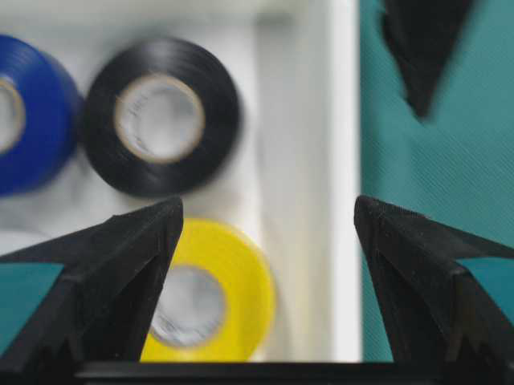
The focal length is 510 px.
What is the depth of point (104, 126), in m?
0.21
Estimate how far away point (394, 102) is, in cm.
22.1
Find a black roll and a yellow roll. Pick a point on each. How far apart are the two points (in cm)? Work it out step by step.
Black roll: at (161, 116), depth ~ 23.2 cm
Yellow roll: at (212, 293), depth ~ 22.9 cm
Difference across the image ~ 8.3 cm
Depth difference = 23.2 - 22.9 = 0.3 cm
Total distance = sqrt(difference across the image**2 + depth difference**2) = sqrt(8.3**2 + 0.3**2) = 8.3 cm
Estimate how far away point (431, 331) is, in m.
0.12
